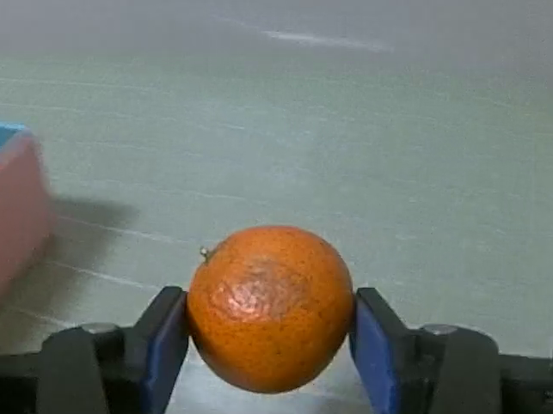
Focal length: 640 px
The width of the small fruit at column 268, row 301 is 33 millimeters.
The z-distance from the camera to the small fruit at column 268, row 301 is 122 millimeters.
